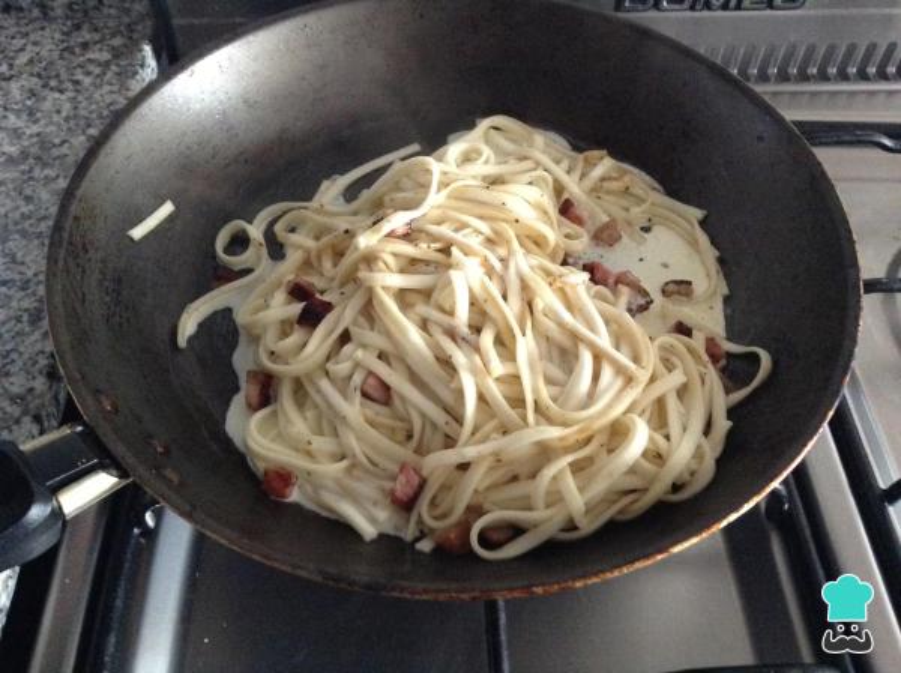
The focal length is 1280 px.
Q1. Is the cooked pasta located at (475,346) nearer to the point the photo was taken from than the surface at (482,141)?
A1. Yes

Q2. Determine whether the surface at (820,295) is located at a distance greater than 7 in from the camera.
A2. Yes

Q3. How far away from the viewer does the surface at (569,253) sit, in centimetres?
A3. 48.2 cm

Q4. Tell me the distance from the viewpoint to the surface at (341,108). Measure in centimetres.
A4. 50.2 cm

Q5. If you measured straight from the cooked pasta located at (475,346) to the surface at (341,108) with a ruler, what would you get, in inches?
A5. 4.9 in

